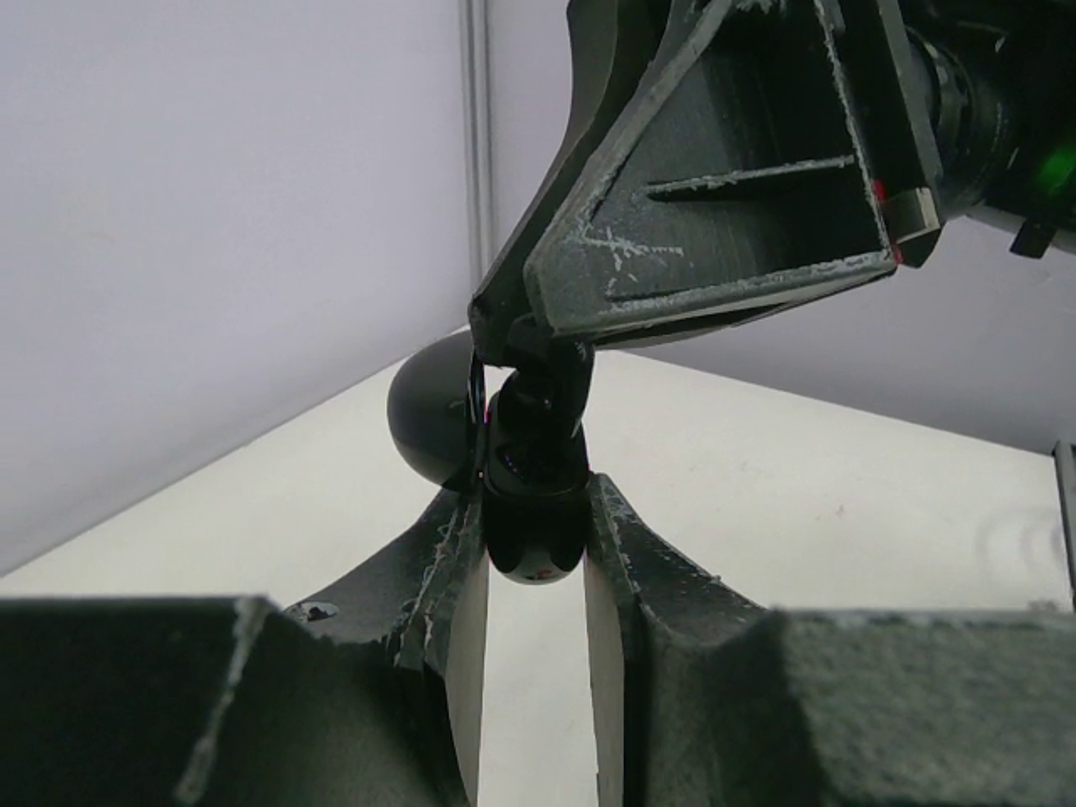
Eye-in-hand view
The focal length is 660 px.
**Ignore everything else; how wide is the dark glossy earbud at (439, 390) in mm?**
~18 mm

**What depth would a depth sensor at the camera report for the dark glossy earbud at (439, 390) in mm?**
~123 mm

